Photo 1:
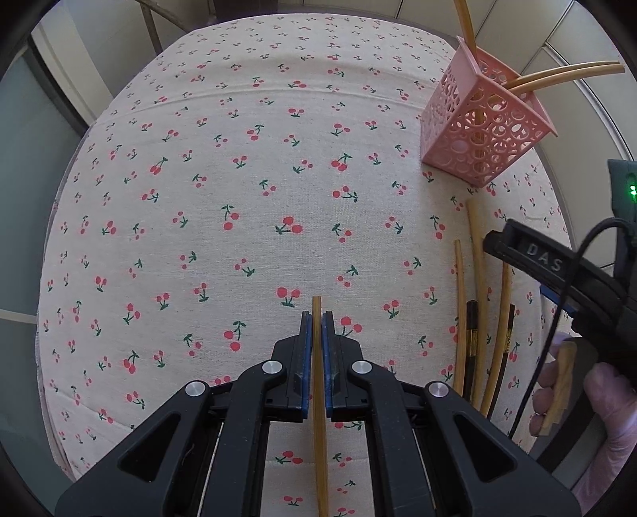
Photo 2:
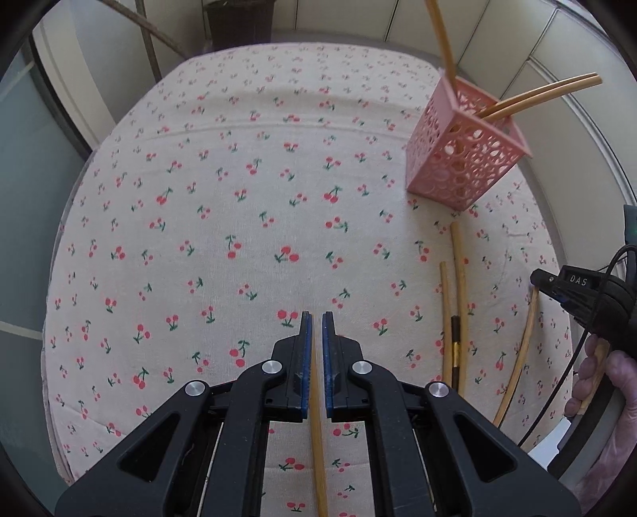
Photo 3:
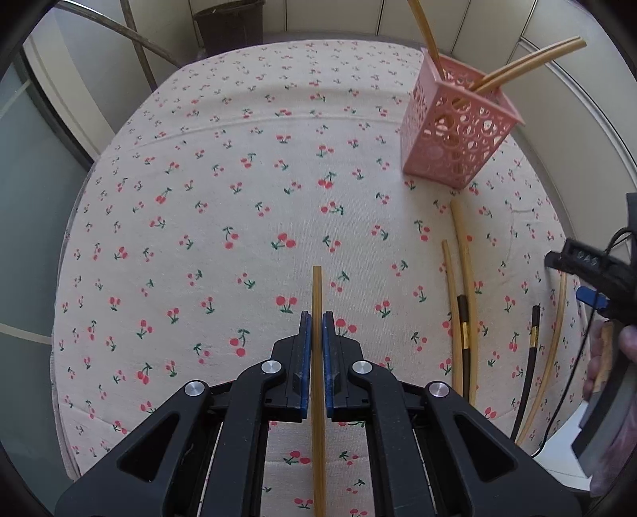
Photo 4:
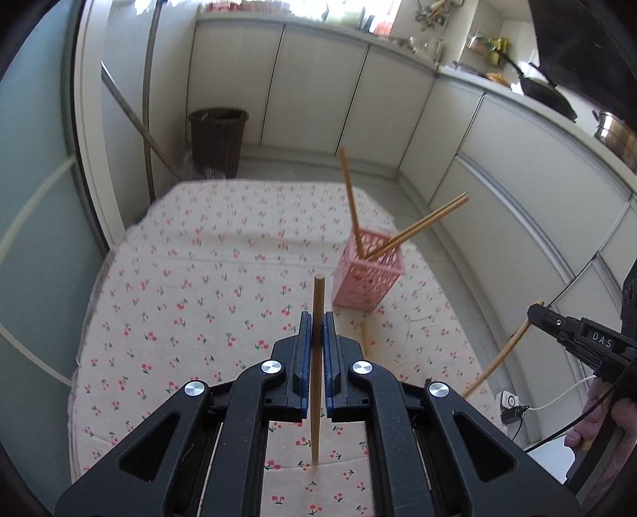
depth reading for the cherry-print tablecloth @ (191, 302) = 31.0 centimeters.
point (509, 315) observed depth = 63.8 centimeters.
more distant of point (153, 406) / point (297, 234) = Point (297, 234).
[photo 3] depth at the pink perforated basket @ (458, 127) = 14.1 centimeters.
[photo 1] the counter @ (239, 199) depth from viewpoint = 16.1 centimeters.
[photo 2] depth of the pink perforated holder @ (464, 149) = 14.5 centimeters.
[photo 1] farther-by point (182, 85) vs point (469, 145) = 4.5 centimeters.
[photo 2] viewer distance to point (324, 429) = 13.9 centimeters.
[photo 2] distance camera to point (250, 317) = 16.0 centimeters.
